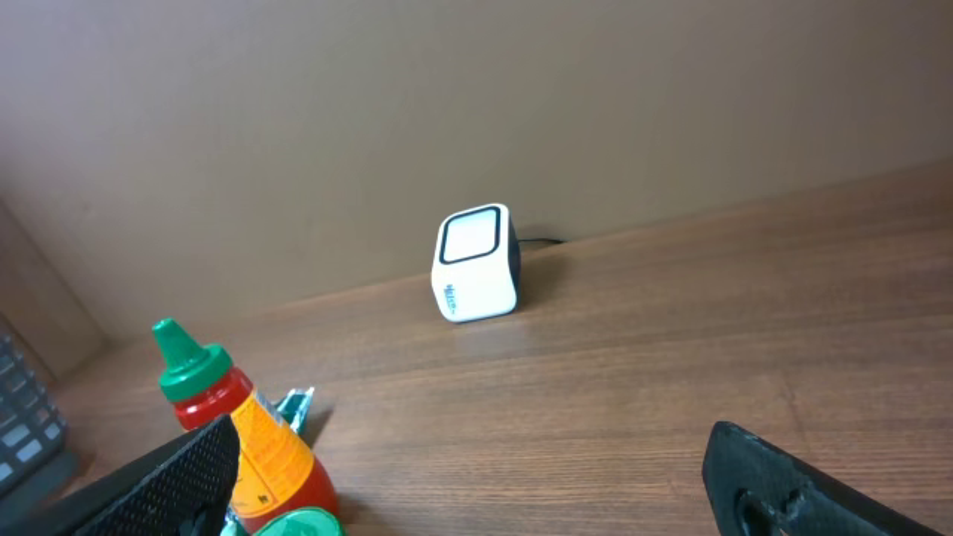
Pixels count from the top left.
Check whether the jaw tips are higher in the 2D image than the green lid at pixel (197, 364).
Nope.
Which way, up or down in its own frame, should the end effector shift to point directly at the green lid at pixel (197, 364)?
In the gripper's own frame, the vertical direction toward the green lid at pixel (197, 364) is down.
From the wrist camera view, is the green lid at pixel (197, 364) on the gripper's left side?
Yep.
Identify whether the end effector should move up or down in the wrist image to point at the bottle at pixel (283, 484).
It has to go down to point at the bottle at pixel (283, 484).
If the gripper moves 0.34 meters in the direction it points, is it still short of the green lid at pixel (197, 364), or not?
Nope.
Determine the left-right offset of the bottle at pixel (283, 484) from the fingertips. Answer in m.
For the bottle at pixel (283, 484): 0.122 meters to the left.
